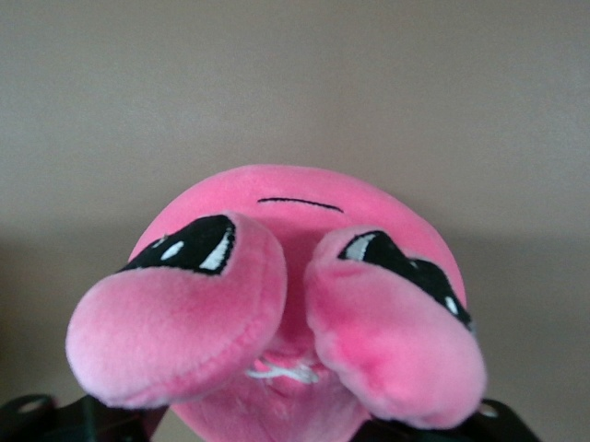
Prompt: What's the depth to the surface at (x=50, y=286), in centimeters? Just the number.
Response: 28.5

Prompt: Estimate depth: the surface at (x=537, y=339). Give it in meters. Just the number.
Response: 0.251

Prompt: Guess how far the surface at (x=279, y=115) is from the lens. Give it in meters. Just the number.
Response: 0.251

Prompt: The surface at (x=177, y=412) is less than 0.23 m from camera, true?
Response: Yes

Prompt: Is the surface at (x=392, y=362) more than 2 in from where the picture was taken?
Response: Yes

